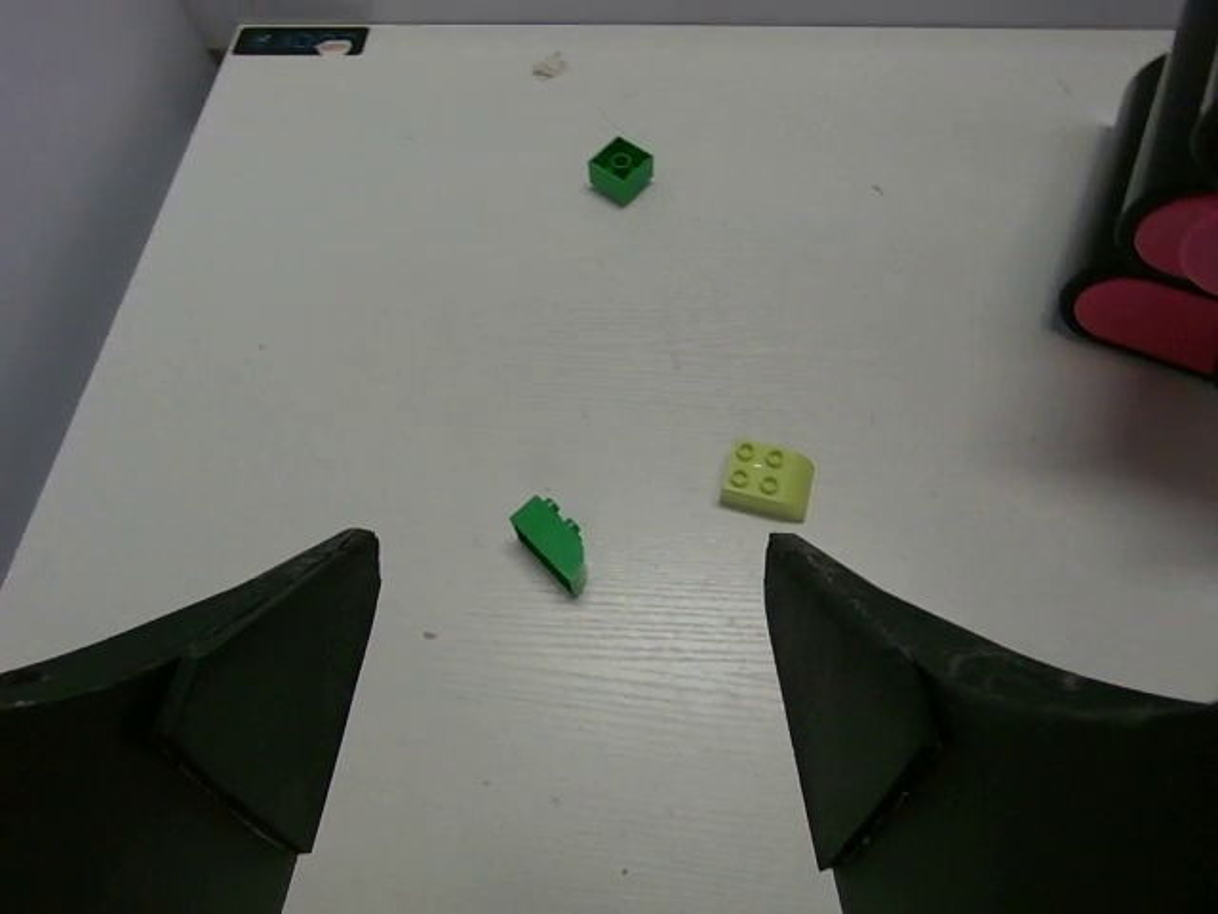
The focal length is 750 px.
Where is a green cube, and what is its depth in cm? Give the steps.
Location: (619, 170)
Endpoints: (599, 192), (642, 149)
Span in the image = sqrt((642 - 599)**2 + (192 - 149)**2) = 61 px
True span ~ 4.0 cm
Depth = focal length * true span / span in the image = 750 * 4.0 / 61 = 49.2 cm
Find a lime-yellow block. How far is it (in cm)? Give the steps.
Location: (767, 476)
Endpoints: (726, 469), (810, 489)
Span in the image = sqrt((810 - 726)**2 + (489 - 469)**2) = 86 px
True span ~ 4.8 cm
Depth = focal length * true span / span in the image = 750 * 4.8 / 86 = 41.9 cm
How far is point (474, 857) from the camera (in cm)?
34.8
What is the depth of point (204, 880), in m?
0.087
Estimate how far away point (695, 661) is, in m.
0.381
